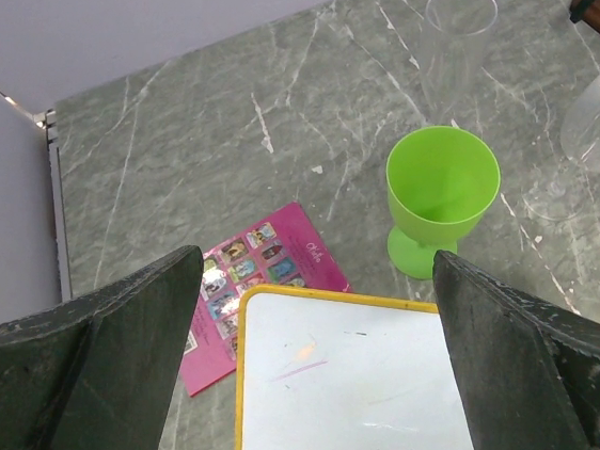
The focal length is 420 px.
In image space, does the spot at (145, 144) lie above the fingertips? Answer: Yes.
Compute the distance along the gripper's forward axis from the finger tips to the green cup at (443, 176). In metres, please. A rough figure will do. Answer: 0.18 m.
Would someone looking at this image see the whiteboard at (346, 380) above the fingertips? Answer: No.
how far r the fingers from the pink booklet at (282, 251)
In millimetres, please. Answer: 325 mm.
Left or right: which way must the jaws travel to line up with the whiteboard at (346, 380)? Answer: Right.
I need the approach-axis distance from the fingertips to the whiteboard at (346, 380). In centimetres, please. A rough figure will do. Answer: 2 cm.
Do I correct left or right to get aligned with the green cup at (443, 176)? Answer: Right.
